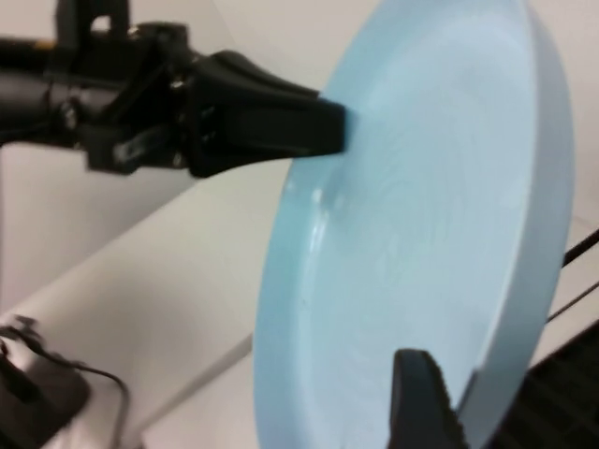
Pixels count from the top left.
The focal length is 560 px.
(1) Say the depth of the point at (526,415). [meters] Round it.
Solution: Roughly 0.47m
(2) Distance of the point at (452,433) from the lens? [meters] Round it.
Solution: Roughly 0.08m
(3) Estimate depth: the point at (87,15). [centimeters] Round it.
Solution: Roughly 24cm
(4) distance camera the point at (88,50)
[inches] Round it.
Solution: Roughly 10in
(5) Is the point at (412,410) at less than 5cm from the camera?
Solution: No
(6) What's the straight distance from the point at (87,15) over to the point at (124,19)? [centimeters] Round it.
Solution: Roughly 2cm
